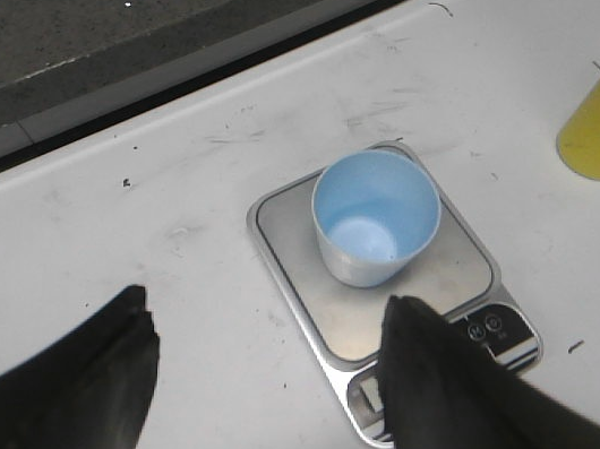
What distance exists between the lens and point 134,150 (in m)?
0.480

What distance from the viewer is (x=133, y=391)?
0.103 metres

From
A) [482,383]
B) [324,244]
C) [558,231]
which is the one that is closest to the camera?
[482,383]

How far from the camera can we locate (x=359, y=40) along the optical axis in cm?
53.6

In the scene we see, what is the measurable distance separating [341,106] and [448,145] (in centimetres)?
10.0

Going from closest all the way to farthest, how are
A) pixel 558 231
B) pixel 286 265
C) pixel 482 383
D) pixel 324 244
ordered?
pixel 482 383, pixel 324 244, pixel 286 265, pixel 558 231

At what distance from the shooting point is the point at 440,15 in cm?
55.0

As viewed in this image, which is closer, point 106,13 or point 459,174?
point 106,13

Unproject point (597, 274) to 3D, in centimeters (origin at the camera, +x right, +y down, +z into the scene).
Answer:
(22.8, 3.8, 44.1)

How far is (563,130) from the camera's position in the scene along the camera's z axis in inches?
18.79

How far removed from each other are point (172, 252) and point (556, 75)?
1.257 ft

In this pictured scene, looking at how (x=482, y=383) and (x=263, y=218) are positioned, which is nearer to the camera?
(x=482, y=383)

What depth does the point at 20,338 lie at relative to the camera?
411 millimetres

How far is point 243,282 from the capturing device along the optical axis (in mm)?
433

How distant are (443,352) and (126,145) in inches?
17.21

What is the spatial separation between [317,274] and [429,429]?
30.0 centimetres

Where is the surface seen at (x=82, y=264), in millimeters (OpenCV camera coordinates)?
(-173, 31, 437)

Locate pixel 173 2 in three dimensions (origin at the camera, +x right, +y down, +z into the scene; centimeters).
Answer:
(-9.8, -17.3, 42.5)

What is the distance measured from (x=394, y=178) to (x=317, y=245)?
0.083 meters

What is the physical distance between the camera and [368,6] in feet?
1.810

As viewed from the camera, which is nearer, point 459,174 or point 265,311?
point 265,311

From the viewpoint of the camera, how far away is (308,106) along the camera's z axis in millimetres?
502

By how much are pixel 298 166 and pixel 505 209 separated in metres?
0.174
